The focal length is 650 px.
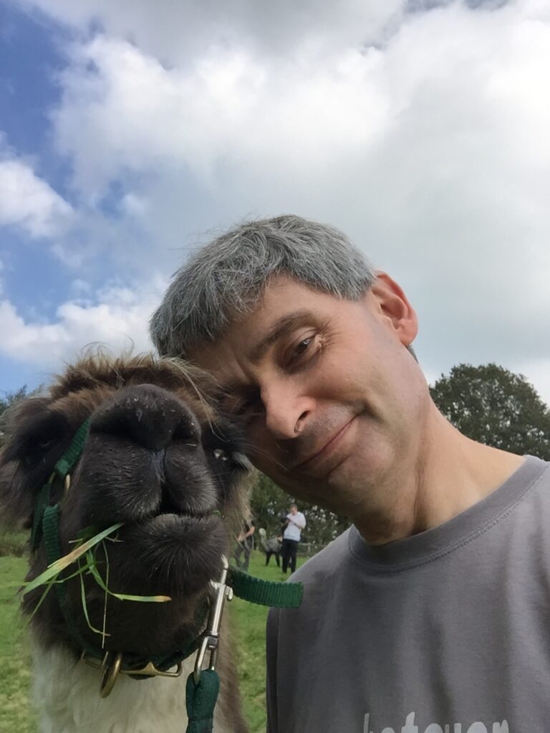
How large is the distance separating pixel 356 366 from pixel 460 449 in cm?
46

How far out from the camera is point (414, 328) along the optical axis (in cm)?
242

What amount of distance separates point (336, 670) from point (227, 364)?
1.06 m

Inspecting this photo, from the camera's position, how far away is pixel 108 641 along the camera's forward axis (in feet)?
6.45

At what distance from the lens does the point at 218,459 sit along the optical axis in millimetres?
2336

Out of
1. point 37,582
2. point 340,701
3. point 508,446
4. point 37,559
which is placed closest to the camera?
point 37,582

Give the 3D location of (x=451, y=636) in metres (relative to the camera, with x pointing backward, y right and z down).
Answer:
(-1.77, 0.49, 0.74)

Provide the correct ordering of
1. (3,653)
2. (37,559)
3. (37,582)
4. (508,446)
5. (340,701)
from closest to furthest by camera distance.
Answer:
(37,582), (340,701), (37,559), (3,653), (508,446)

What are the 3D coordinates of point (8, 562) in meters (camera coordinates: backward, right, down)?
(-11.48, -4.73, 3.49)

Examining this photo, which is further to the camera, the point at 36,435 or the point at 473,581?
the point at 36,435

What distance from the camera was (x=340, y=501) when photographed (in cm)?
212

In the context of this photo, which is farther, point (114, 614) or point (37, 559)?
point (37, 559)

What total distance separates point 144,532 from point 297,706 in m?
0.94

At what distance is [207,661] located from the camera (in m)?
2.41

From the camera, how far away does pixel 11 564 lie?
1130 centimetres

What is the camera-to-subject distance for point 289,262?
2.21 meters

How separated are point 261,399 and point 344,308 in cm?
42

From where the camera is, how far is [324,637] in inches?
85.0

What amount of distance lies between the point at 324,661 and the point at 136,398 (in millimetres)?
1096

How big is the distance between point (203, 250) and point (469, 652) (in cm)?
162

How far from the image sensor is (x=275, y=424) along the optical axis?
2.04 m

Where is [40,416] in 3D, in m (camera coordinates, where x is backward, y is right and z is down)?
(-2.19, -0.80, 0.17)
